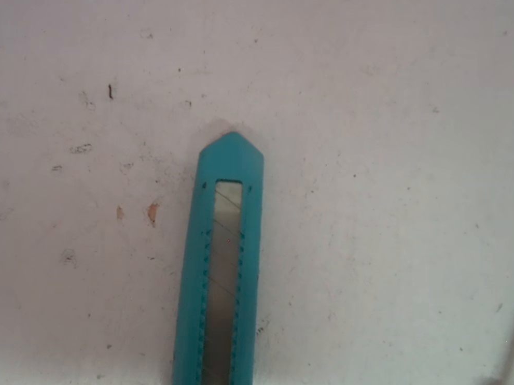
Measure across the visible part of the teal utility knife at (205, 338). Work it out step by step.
Physical size ≈ 2.8 cm
Opposite edges: (175, 336), (253, 343)
Size in the image = √((253 − 175)² + (343 − 336)²) = 78 px
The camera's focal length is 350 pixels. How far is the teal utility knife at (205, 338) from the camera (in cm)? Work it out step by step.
Distance from the camera = focal length × physical size / size in the image = 350 × 2.8 / 78 = 12.6 cm
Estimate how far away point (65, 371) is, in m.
0.132
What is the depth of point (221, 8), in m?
0.134
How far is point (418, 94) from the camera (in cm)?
13.6
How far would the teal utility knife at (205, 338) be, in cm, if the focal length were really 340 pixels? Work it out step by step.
Distance from the camera = focal length × physical size / size in the image = 340 × 2.8 / 78 = 12.2 cm
